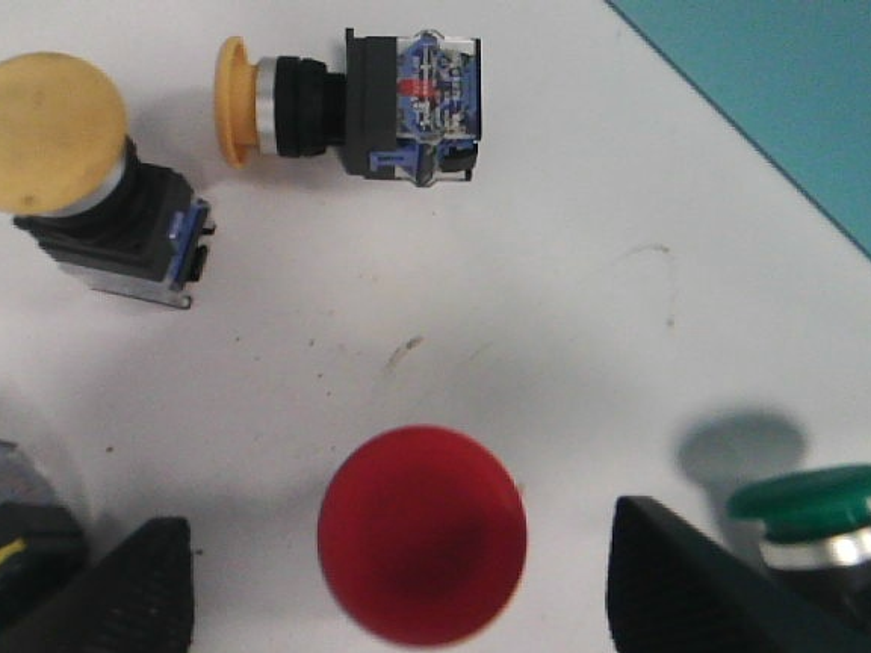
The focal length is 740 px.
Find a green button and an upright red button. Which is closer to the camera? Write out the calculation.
Green button: at (821, 508), depth ≈ 17.1 cm
Upright red button: at (421, 550), depth ≈ 13.4 cm
Depths: 13.4 < 17.1
Closer to the camera: upright red button
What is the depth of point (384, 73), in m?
0.212
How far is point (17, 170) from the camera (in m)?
0.155
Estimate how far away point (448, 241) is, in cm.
23.0
